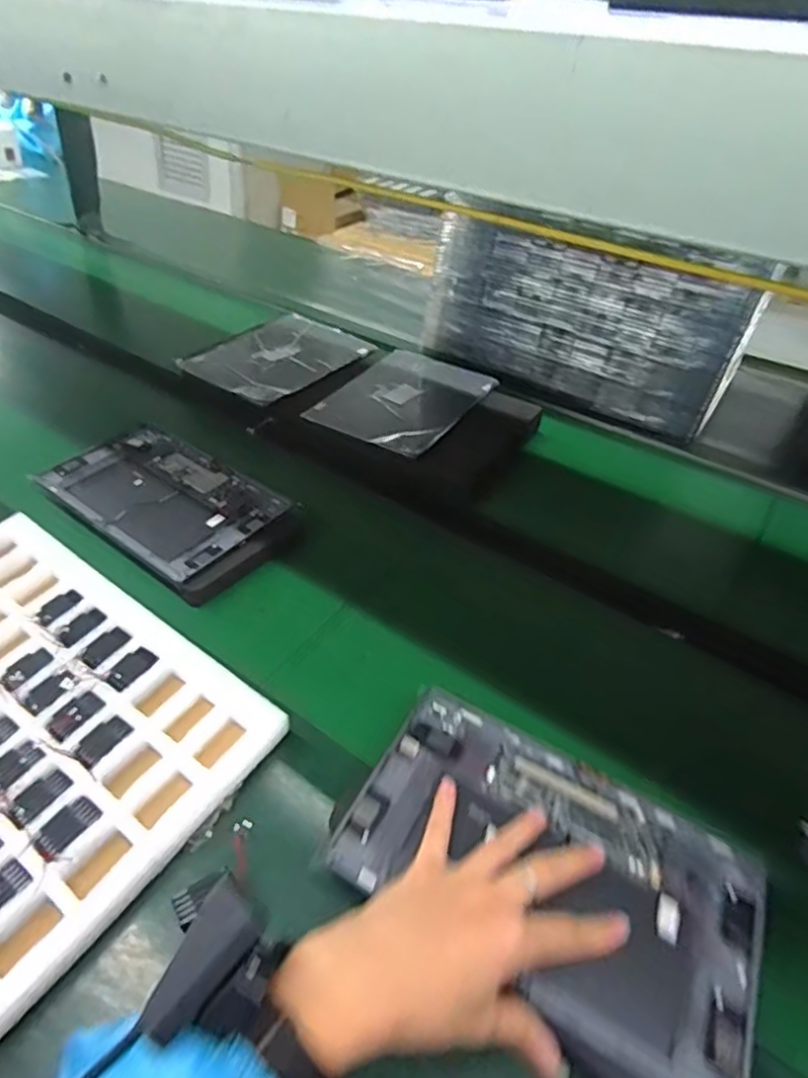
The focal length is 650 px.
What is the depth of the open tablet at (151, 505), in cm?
70.9
